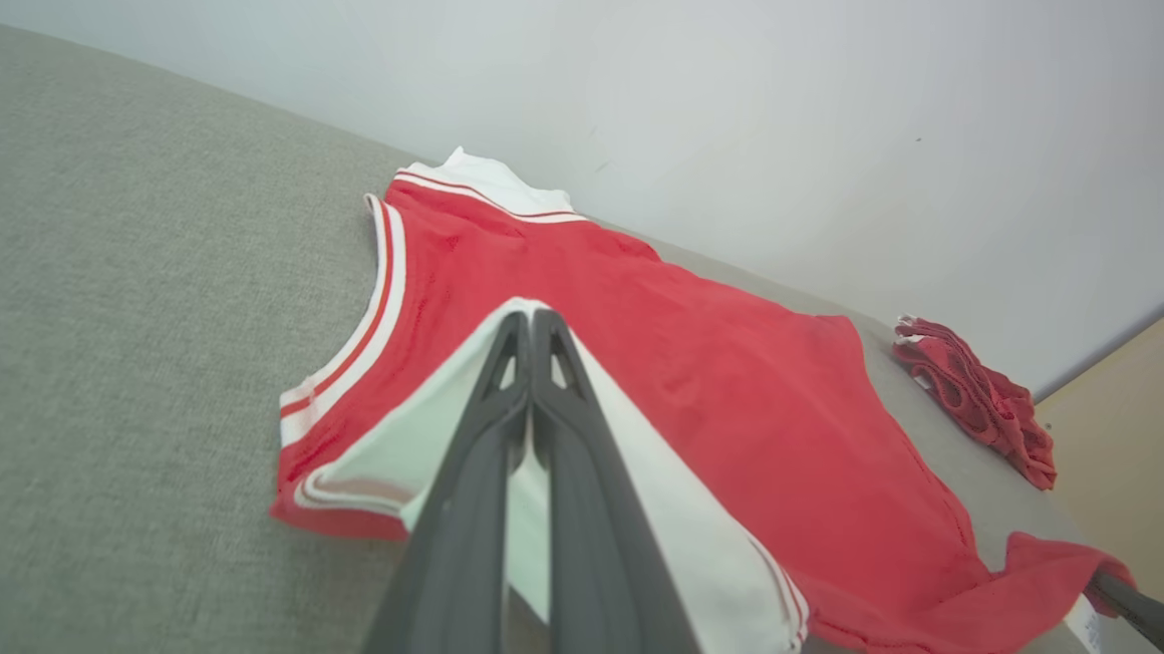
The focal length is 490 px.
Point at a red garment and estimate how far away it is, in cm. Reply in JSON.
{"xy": [974, 391], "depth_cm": 44.9}
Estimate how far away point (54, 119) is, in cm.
25.3
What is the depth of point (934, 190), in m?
0.685
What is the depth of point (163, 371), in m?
0.175
